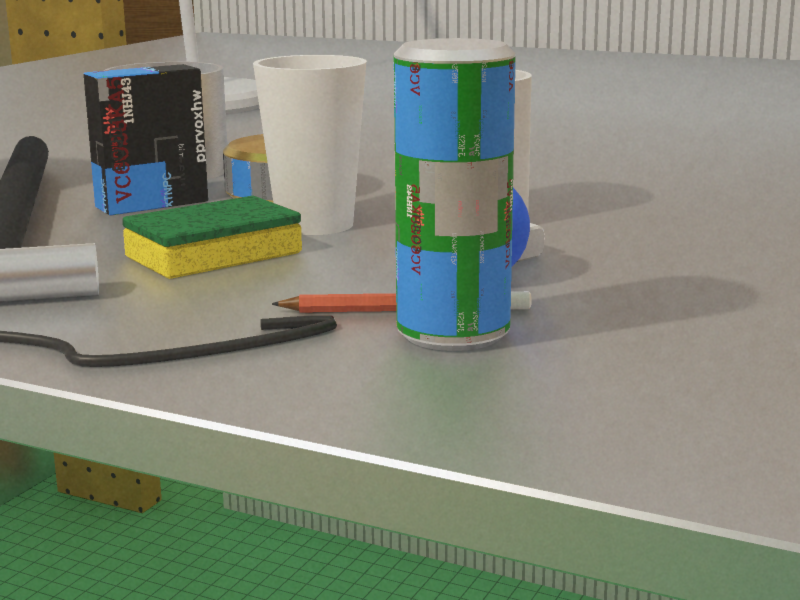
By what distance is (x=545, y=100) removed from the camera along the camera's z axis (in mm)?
1224

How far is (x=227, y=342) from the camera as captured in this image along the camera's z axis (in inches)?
21.96

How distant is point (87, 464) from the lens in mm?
2123

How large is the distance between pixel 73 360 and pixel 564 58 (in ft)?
3.591

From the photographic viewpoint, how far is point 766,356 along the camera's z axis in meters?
0.549

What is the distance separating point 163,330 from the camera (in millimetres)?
589

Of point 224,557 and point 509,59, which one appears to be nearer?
point 509,59

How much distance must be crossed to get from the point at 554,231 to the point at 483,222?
0.222 m

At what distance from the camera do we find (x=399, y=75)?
20.91 inches

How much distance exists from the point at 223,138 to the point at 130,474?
128.5 cm

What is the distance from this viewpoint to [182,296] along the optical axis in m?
0.638

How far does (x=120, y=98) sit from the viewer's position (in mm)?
783

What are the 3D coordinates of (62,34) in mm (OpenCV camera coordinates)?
(-513, -404, 1882)

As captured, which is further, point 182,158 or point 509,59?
point 182,158

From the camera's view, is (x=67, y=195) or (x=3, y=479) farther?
(x=3, y=479)

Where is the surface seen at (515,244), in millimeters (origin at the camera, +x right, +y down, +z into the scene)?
(59, -29, 637)

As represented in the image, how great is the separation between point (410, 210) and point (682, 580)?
207 mm
